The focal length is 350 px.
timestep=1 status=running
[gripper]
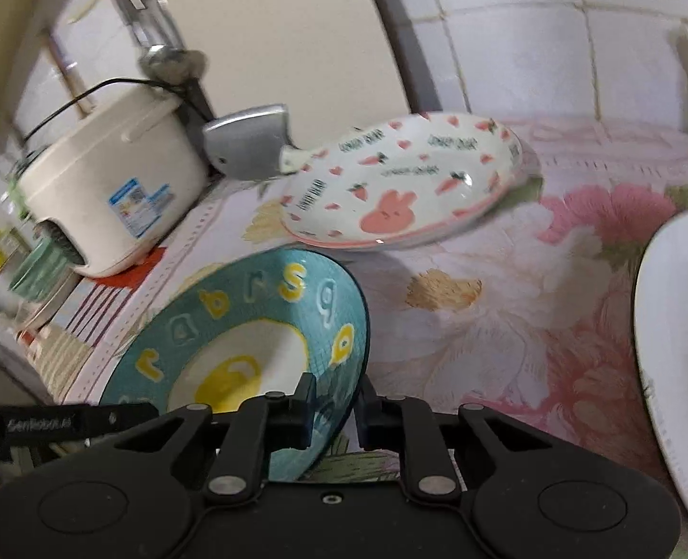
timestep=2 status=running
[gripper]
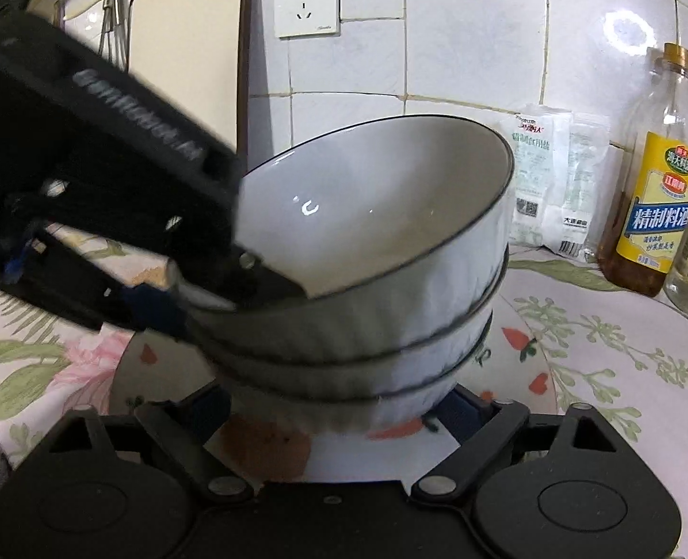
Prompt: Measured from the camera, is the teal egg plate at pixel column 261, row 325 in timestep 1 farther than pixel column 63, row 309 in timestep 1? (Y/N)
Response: N

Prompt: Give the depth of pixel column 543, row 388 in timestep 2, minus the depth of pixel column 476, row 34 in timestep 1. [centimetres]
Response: -15.6

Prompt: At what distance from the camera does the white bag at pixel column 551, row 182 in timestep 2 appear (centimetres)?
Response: 29.9

